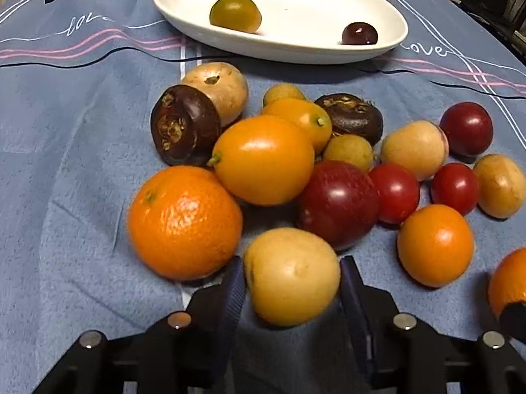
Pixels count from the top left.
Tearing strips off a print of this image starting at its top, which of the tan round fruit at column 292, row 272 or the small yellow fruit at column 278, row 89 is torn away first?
the small yellow fruit
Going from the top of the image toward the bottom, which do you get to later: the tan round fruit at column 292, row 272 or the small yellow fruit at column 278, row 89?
the tan round fruit
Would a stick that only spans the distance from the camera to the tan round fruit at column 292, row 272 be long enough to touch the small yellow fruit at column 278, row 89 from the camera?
no
